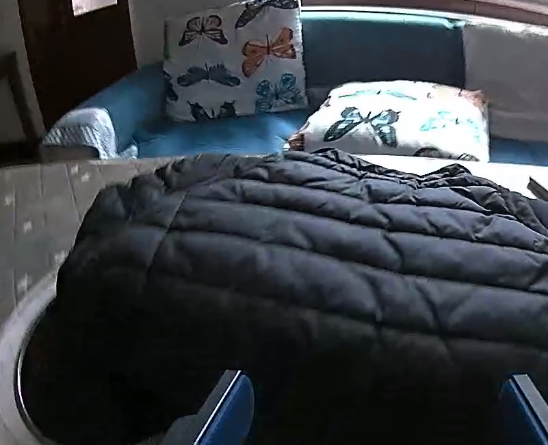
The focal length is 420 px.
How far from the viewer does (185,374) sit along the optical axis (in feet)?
0.771

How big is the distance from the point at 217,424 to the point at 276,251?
15.8cm

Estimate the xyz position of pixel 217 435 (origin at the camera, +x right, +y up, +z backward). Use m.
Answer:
(-0.016, -0.049, -0.091)

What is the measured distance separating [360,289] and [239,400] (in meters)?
0.123

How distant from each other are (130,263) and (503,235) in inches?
9.24

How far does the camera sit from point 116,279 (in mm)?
254

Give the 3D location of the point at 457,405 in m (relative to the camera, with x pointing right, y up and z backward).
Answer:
(0.089, -0.092, -0.184)

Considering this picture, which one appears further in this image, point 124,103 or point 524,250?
point 124,103

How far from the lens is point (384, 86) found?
1.444 m

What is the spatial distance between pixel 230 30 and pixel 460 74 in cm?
95.4

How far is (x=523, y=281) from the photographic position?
0.671ft

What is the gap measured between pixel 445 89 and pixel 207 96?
0.957m

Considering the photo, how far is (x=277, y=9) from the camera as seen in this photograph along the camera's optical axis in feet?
5.150

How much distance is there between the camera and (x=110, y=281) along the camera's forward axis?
0.836 feet

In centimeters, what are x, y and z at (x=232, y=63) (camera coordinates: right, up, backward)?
(-19.6, 65.6, -167.7)

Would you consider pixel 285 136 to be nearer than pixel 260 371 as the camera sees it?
No

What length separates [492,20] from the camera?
4.977 feet

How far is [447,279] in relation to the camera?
0.218m

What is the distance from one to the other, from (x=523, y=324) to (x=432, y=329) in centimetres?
4.9

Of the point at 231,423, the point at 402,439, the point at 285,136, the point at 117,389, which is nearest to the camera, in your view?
the point at 231,423

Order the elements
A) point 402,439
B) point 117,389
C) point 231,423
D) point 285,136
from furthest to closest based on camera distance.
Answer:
1. point 285,136
2. point 117,389
3. point 402,439
4. point 231,423

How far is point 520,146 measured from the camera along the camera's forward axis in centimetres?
132.8

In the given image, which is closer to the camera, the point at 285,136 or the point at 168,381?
the point at 168,381
